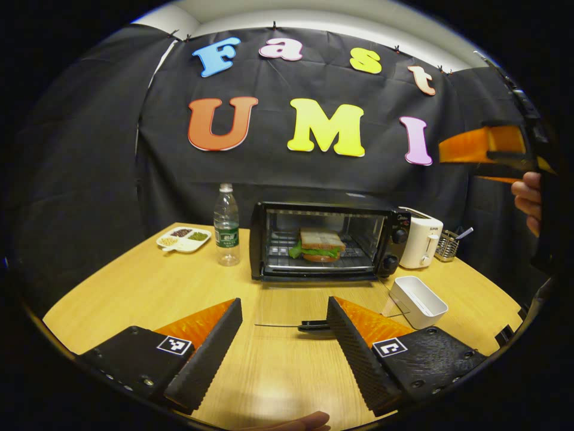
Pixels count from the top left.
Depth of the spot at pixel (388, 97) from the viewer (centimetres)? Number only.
67.0
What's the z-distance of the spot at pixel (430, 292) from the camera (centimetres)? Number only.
26.7
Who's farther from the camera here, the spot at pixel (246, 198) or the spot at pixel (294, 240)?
spot at pixel (246, 198)
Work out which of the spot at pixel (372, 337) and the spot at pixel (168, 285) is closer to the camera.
spot at pixel (372, 337)
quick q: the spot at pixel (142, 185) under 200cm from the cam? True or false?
True.
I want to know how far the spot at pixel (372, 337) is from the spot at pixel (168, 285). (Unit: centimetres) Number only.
38.7
